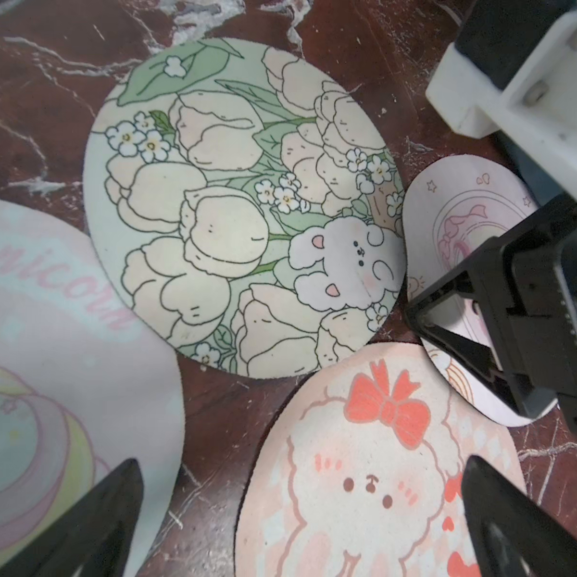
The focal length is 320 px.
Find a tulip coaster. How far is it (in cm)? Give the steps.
Location: (243, 183)
Edge pixels: (163, 52), (328, 365)
Size in the image = √((328 - 163)² + (365 - 52)²) = 354 px
True size ≈ 17.9 cm
Depth = focal length × true size / size in the image = 320 × 17.9 / 354 = 16.2 cm
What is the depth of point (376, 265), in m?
0.196
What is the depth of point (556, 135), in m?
0.109
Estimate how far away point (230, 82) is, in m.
0.183
